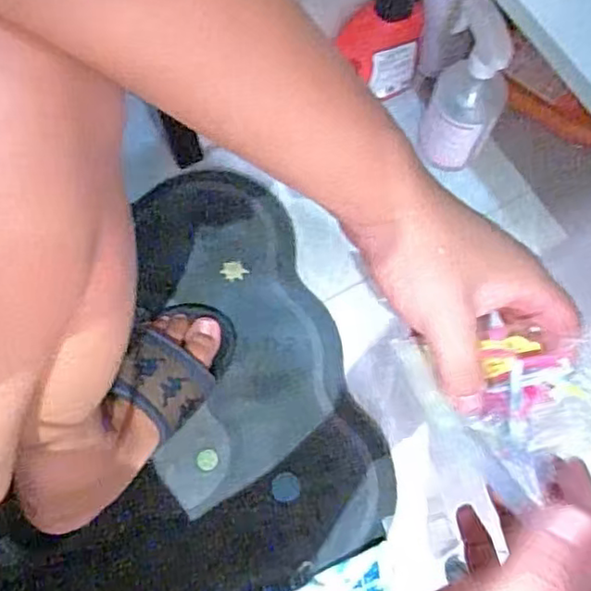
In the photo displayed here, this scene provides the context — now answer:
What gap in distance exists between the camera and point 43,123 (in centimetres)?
24.8

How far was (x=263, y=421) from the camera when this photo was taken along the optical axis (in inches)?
26.66

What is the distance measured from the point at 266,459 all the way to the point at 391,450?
132mm

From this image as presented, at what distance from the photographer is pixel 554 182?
0.78 m

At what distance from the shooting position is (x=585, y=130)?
737 millimetres

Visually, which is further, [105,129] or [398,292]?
[398,292]

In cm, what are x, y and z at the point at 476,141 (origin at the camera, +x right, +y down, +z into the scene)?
(20.2, -17.3, 69.6)

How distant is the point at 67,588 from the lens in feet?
1.99

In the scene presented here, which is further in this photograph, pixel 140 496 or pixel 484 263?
pixel 140 496

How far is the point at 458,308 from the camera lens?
0.32 metres

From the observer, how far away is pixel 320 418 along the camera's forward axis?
0.67 m

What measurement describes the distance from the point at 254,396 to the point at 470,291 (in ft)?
1.36

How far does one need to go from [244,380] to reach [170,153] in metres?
0.29

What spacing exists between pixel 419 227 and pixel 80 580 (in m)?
0.52

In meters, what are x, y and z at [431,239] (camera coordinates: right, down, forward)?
(0.067, -0.028, 0.308)

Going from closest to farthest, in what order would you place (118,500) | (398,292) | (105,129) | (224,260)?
(105,129)
(398,292)
(118,500)
(224,260)

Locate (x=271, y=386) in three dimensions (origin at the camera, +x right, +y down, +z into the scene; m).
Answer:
(-0.026, 0.102, 0.692)

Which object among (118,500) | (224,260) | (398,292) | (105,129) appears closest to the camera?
(105,129)

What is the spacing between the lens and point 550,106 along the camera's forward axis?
73.3 centimetres

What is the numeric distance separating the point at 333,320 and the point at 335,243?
0.324 feet

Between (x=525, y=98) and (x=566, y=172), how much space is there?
0.11 m

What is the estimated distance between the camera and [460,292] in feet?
1.03

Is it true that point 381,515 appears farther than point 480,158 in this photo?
No
